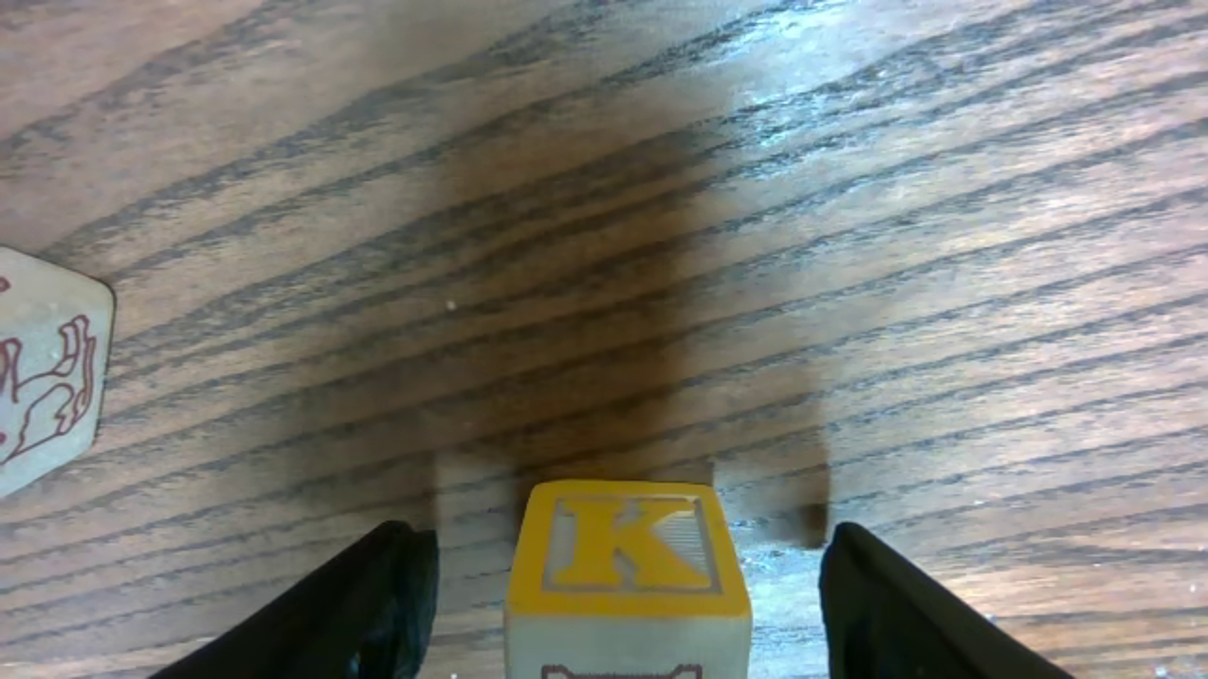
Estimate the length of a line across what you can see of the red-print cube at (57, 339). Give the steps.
True span ≈ 3.1 cm
Opposite edges: (57, 266), (57, 466)
Apparent span = 466 - 266 = 200 px
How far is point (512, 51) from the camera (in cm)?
8.1
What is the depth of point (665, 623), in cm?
7.1
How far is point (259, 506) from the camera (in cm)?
10.3
